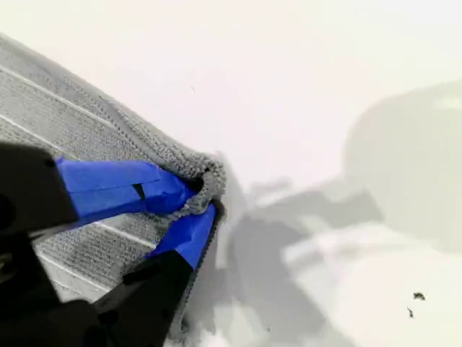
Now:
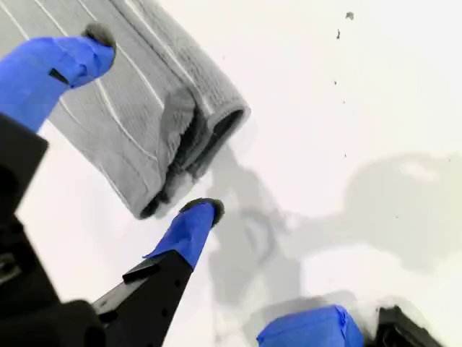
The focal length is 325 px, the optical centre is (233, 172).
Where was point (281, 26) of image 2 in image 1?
[300, 258]
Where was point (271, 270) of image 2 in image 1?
out of view
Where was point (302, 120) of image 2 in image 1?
[359, 334]
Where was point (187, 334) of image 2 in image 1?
out of view
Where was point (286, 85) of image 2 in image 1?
[327, 306]
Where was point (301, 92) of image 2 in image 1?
[347, 310]
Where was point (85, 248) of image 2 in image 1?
out of view
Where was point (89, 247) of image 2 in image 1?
out of view
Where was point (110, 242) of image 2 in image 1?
out of view
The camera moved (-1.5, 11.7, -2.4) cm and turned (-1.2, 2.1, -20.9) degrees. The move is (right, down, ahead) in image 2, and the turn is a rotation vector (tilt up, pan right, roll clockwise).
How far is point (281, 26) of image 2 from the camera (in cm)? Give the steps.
Match in image 1: (300, 258)
Lens distortion: small
With the camera's turn undone = (300, 258) rotated by (1.2, -2.1, 20.9) degrees = (254, 266)
Parallax in y = 266 - 26 = 240 px
Pixels from centre = 266 - 172 = 94 px
Depth = (focal length * move down - pixels from centre * move ahead) / parallax = (325 * 11.7 - 94 * (-2.4)) / 240 = (3802.5 - (-225.6)) / 240 = 4028.1 / 240 = 16.8 cm
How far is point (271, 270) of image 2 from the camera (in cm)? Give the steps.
Match in image 1: out of view, so can't triangulate
Depth by eye ~ 21.6 cm
